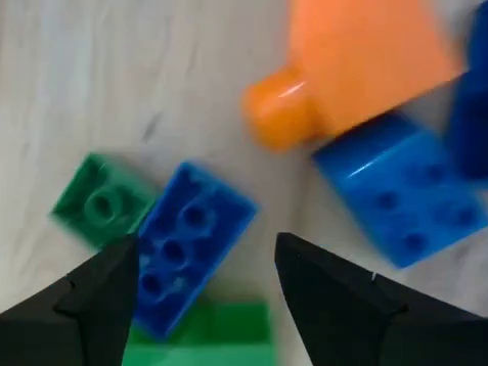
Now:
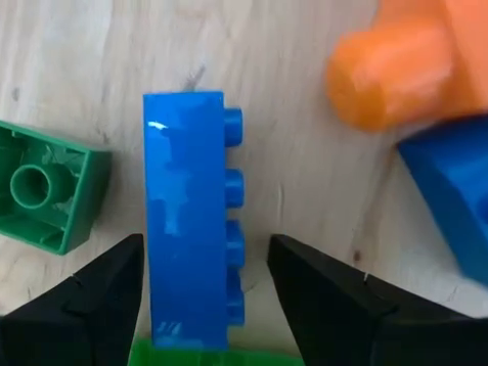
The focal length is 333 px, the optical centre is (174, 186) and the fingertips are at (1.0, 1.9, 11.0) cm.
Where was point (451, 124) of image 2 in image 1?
[342, 137]
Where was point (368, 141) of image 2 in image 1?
[289, 155]
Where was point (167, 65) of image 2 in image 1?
[132, 117]
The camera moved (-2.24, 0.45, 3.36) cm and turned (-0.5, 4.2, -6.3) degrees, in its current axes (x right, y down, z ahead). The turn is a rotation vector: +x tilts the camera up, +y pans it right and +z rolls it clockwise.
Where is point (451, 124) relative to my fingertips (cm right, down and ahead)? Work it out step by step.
Match in image 1: (342, 137)
Lens distortion: small
Corrected for the turn = (342, 137) rotated by (0.5, -4.2, 6.3) degrees = (317, 153)
Parallax in x = 317 - 451 = -134 px
Pixels from centre = 317 - 174 = 143 px
Depth = (focal length * move right - pixels from centre * move ahead) / parallax = (333 * (-2.24) - 143 * 3.36) / (-134) = (-745.92 - 480.48) / (-134) = -1226.4 / (-134) = 9.2 cm
Right of the camera ~ 7.8 cm
Down from the camera ~ -1.7 cm
From the fingertips = (right, down, depth) - fingertips = (7.8, -1.7, 9.2) - (1.0, 1.9, 11.0) = (6.8, -3.6, -1.8) cm
Is that point where the fingertips would close? no
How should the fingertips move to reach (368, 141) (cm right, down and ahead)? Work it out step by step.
Match in image 1: (289, 155)
Lens distortion: small
Corrected for the turn = (289, 155) rotated by (0.5, -4.2, 6.3) degrees = (265, 164)
Parallax in x = 265 - 368 = -103 px
Pixels from centre = 265 - 174 = 91 px
Depth = (focal length * move right - pixels from centre * move ahead) / parallax = (333 * (-2.24) - 91 * 3.36) / (-103) = (-745.92 - 305.76) / (-103) = -1051.68 / (-103) = 10.2 cm
Right of the camera = (x - centre x) * depth / focal length = (368 - 174) * 10.2 / 333 = 5.9 cm
Down from the camera = (y - centre y) * depth / focal length = (141 - 186) * 10.2 / 333 = -1.4 cm
From the fingertips = (right, down, depth) - fingertips = (5.9, -1.4, 10.2) - (1.0, 1.9, 11.0) = (4.9, -3.3, -0.8) cm
Is that point where the fingertips would close? no
